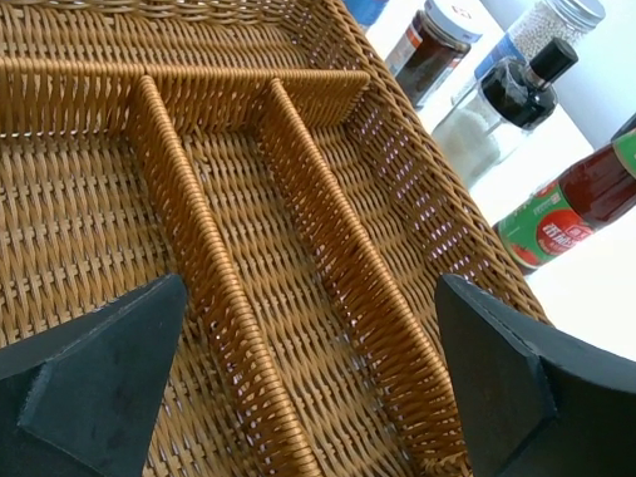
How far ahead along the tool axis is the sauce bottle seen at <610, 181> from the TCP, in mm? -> The sauce bottle seen at <610, 181> is 162 mm ahead.
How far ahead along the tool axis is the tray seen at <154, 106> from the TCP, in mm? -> The tray seen at <154, 106> is 133 mm ahead.
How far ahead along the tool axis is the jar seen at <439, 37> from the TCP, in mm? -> The jar seen at <439, 37> is 315 mm ahead.
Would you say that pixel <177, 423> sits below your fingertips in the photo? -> Yes.
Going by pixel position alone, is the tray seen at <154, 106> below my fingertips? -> No.
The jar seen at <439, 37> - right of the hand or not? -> yes
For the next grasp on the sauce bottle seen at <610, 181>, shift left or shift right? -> Going by the photo, right.
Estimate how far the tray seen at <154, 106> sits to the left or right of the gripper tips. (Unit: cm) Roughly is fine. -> From here, 8 cm to the left.
